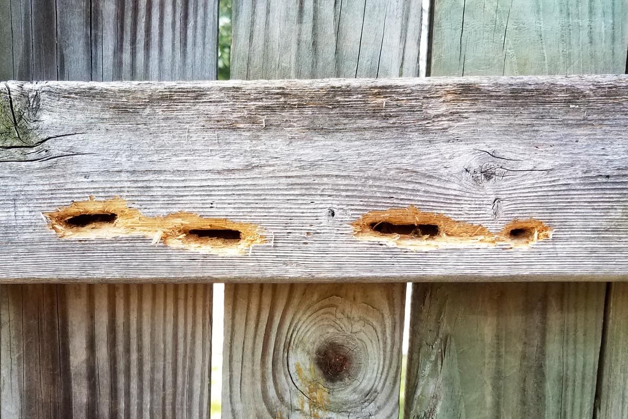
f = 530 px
Planning a pinch grasp on the knot in wood near <334, 361>: how wide is it in millimeters?
20mm.
how long is the dark hole in wood near <405, 229> actually, not in the image
[millimeters]
34mm.
From where this photo was taken, how far away is the dark hole in wood near <405, 229> in millimeters?
265mm.
